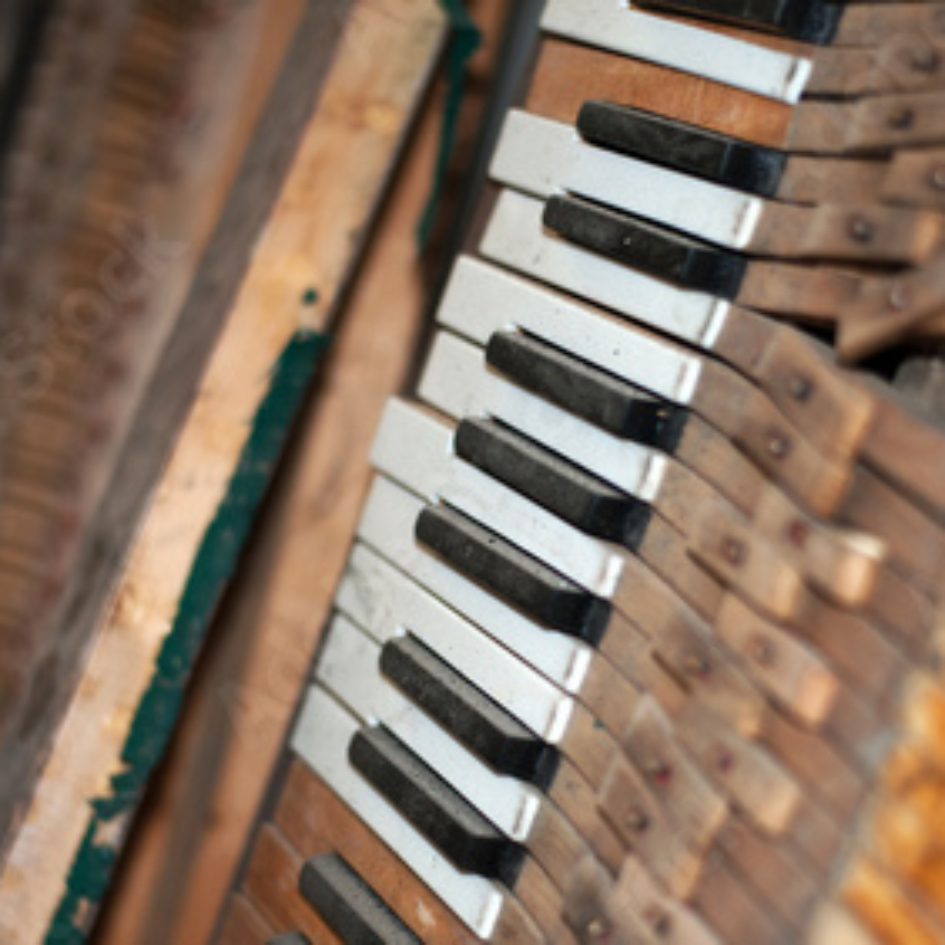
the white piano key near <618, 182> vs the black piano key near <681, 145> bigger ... The white piano key.
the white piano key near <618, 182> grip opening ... 25 millimetres.
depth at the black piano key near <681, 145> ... 1162 millimetres.
